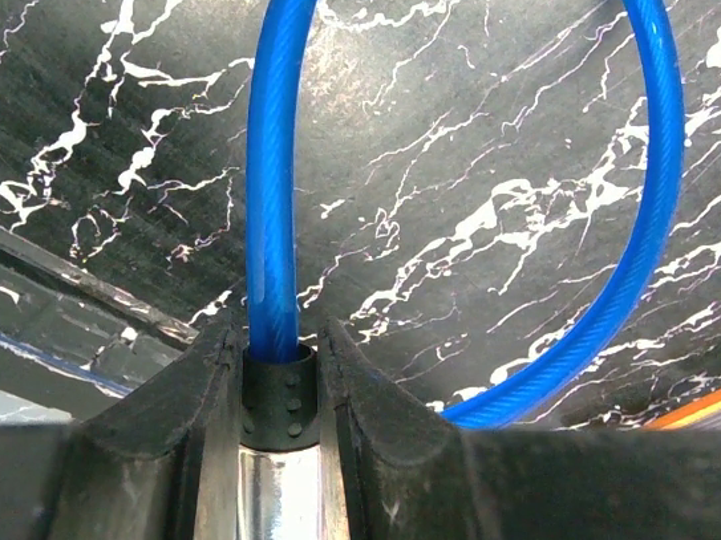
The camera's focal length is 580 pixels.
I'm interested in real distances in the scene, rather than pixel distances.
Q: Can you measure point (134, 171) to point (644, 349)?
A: 378 millimetres
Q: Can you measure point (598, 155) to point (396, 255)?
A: 118 millimetres
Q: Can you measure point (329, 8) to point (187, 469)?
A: 213 millimetres
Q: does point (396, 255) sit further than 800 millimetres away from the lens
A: No
